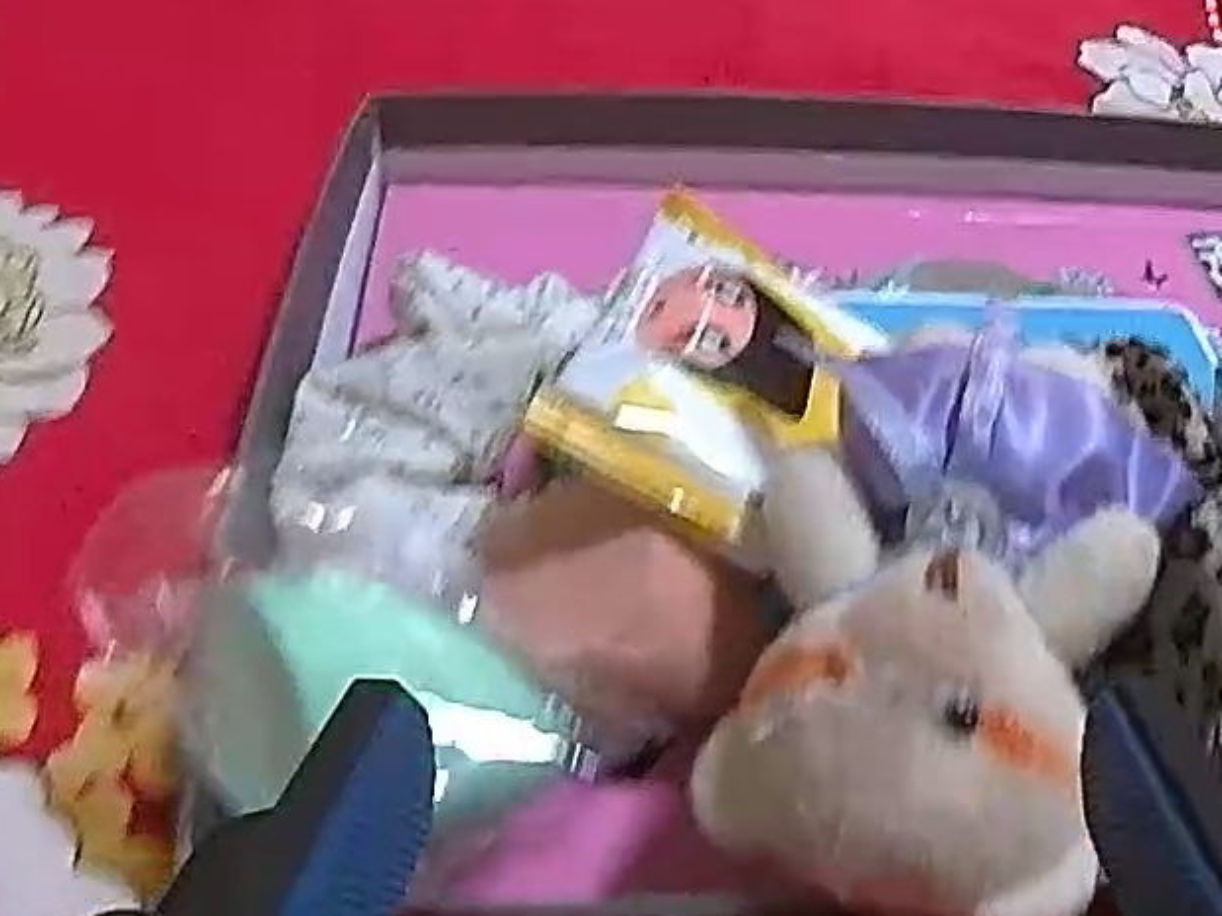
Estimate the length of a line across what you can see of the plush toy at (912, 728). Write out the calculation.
Physical size: about 5.4 cm
Endpoints: (877, 912), (949, 536)
Size in the image = sqrt((949 - 877)^2 + (912 - 536)^2) = 383 px
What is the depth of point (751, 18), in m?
0.41
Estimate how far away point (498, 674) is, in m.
0.17
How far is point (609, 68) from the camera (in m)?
0.38
